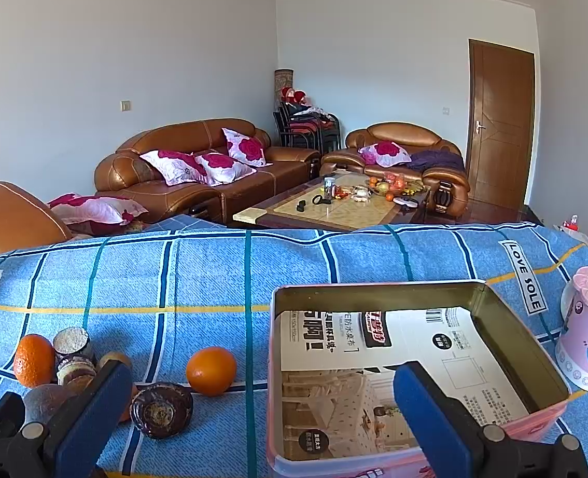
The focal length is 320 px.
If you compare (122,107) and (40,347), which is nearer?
(40,347)

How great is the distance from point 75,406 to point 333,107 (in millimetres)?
4414

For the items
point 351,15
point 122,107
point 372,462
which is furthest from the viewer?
point 351,15

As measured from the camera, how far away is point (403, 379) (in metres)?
0.093

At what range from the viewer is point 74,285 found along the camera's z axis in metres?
0.262

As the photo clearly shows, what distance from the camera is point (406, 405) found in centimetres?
8.7

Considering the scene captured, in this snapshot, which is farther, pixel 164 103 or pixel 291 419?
pixel 164 103

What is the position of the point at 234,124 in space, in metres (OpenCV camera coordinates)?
(-0.603, -1.210, 3.166)

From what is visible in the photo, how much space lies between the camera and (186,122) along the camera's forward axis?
269.8 centimetres

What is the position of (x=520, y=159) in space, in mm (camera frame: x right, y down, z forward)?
(2932, -1095, 3261)

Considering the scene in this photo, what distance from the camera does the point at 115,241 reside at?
0.302 m

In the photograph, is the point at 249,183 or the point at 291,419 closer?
the point at 291,419

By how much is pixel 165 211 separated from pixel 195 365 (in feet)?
5.597

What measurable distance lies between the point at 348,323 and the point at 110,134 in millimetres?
2604

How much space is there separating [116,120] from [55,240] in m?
1.838

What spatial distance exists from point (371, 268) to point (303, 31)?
14.999ft

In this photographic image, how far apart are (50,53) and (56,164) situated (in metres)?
0.876

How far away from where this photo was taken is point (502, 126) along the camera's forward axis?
3.240 m

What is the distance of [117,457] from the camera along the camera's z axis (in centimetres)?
14.2

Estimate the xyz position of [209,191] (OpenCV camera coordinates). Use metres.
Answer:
(-0.548, -0.315, 2.022)

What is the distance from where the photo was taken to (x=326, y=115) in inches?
152.40

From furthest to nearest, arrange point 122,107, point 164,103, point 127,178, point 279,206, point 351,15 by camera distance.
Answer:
point 351,15 > point 164,103 > point 122,107 > point 127,178 > point 279,206

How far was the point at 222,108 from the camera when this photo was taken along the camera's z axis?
329.5 centimetres
